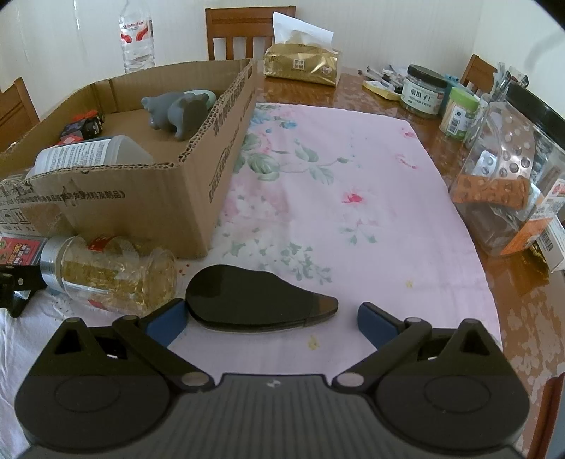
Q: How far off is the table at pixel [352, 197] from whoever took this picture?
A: Estimated at 212 mm.
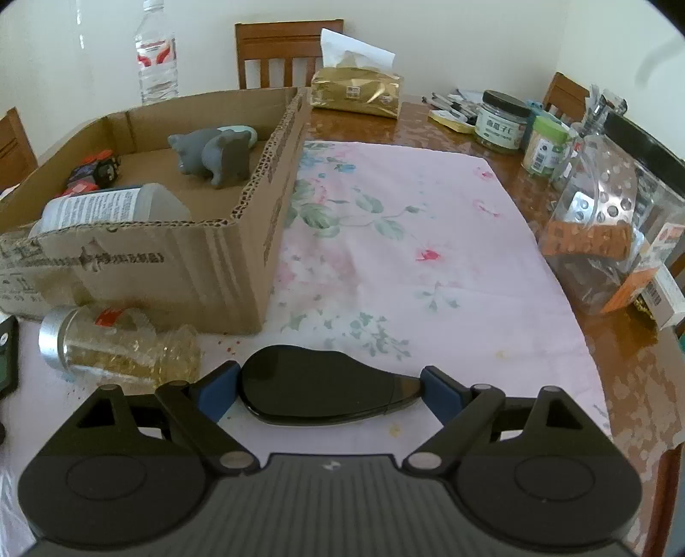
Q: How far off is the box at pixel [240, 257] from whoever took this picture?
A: Estimated at 124 mm.
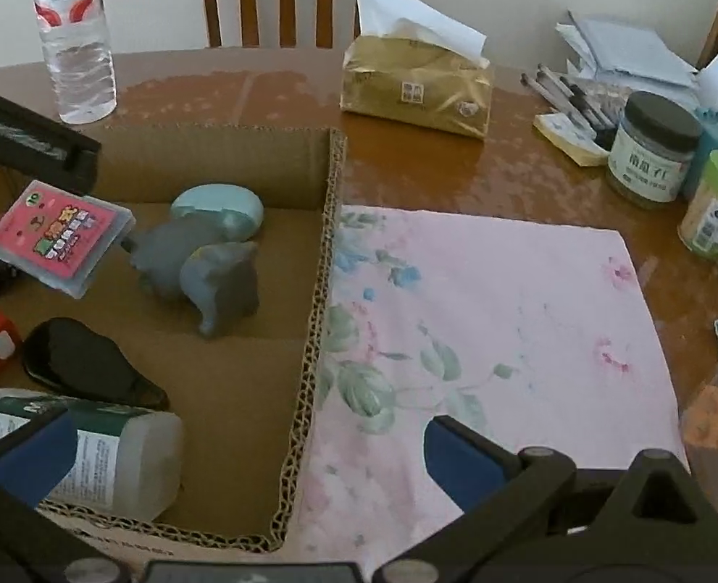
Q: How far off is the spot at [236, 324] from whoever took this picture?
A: Estimated at 278 mm.
